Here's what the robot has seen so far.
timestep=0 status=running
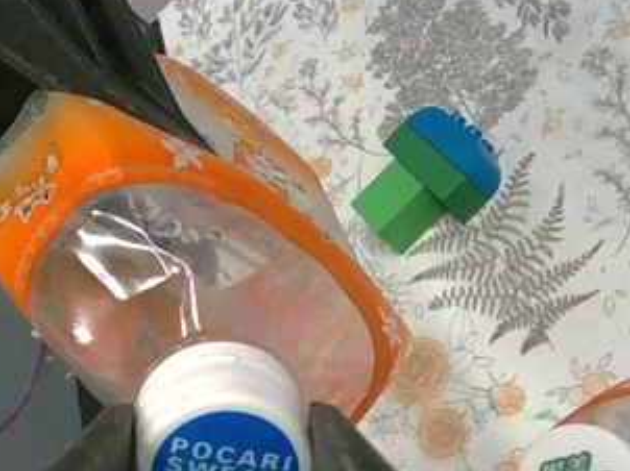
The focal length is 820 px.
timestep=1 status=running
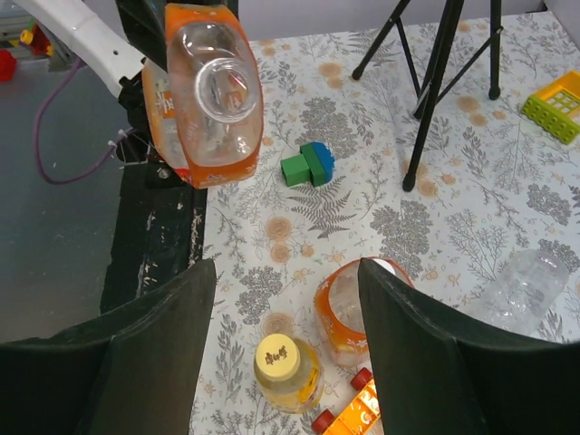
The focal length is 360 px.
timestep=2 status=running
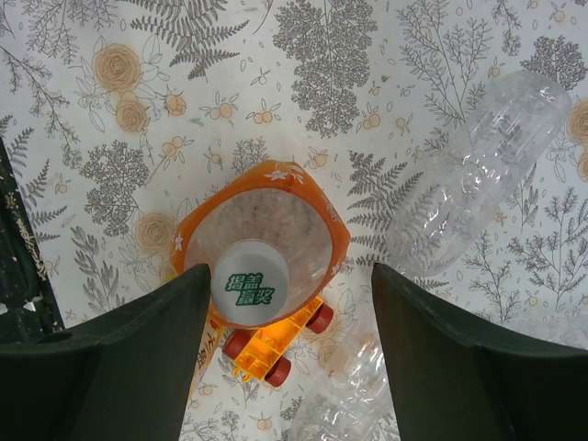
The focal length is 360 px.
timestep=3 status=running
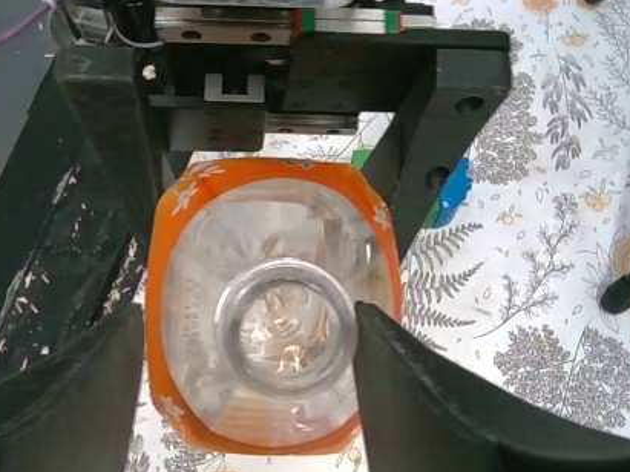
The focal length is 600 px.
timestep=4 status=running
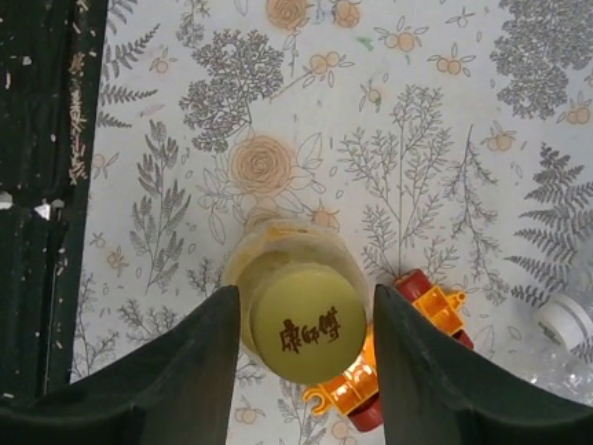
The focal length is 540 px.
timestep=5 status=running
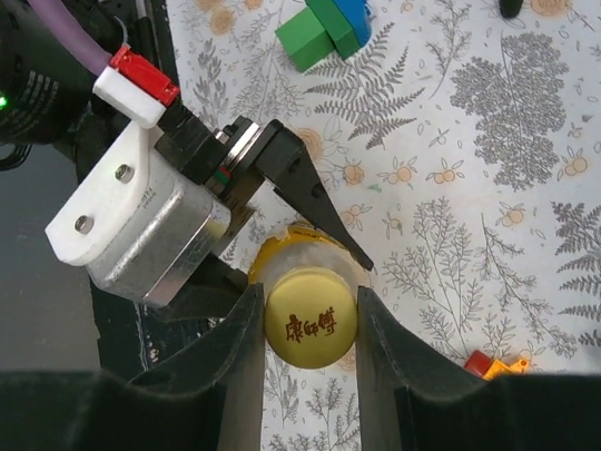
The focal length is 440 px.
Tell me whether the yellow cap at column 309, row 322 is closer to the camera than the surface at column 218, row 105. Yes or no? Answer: yes
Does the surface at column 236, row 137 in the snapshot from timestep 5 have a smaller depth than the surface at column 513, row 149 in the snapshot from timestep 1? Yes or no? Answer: yes
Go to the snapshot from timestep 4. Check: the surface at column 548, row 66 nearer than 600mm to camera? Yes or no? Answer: yes
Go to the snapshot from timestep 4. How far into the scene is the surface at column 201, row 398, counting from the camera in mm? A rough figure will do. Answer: about 98mm
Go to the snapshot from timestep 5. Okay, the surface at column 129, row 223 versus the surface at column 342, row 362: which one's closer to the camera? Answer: the surface at column 129, row 223
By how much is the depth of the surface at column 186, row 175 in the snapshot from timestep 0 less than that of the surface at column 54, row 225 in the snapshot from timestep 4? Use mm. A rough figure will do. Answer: 178mm
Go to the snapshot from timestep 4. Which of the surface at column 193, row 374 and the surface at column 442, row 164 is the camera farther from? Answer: the surface at column 442, row 164
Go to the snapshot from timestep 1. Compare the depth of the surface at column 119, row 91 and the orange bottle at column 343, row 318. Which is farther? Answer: the surface at column 119, row 91
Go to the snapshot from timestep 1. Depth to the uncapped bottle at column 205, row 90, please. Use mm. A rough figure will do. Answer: about 175mm
